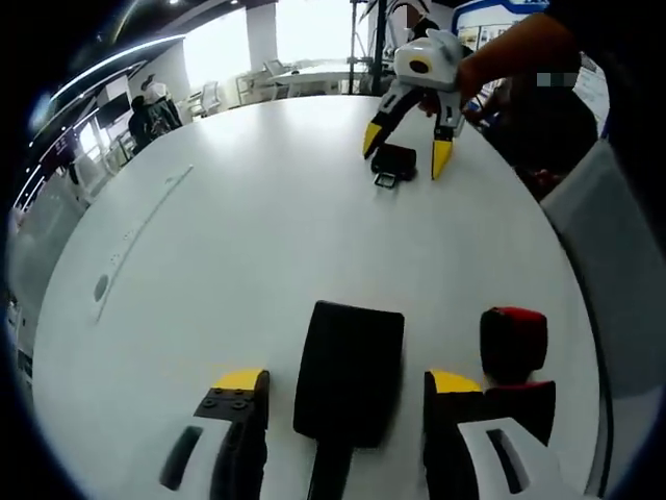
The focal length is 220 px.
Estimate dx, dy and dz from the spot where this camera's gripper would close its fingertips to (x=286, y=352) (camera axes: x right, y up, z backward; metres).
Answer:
(-0.041, 0.002, -0.018)

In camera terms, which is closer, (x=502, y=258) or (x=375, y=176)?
(x=502, y=258)

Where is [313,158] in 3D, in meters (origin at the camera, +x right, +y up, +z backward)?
(-0.040, 0.143, -0.268)

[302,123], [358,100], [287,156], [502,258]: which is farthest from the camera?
[358,100]

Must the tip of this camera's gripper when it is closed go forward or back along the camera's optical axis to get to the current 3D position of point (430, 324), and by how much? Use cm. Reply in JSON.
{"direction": "forward", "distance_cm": 2.7}

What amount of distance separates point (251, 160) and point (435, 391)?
337 mm

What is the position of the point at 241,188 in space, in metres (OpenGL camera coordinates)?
(-0.125, 0.095, -0.237)

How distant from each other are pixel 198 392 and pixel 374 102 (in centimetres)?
65.3

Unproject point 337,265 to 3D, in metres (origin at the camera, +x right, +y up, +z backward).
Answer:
(-0.005, 0.001, -0.171)

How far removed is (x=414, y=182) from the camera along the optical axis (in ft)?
0.768

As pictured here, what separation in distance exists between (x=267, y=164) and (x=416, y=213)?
20.6 centimetres

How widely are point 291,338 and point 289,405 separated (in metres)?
0.046

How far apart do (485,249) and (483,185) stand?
0.402 feet

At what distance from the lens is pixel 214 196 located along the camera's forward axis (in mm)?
233

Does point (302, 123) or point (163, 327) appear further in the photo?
point (302, 123)

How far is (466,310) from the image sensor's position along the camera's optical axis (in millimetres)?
146

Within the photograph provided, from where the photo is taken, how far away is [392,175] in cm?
22.3

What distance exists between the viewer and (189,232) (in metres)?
0.198

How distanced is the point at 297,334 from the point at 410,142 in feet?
1.067

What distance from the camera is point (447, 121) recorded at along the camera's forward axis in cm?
19.9

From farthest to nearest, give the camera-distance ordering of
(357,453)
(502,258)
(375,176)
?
(375,176) > (502,258) > (357,453)

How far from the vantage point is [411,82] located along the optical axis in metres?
0.199

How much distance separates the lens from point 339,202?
0.700 feet

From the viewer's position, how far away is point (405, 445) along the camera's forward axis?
0.097 metres

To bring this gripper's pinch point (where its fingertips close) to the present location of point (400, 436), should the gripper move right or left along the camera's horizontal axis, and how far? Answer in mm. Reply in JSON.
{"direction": "right", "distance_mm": 30}

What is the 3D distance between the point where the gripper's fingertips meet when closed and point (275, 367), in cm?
5.0
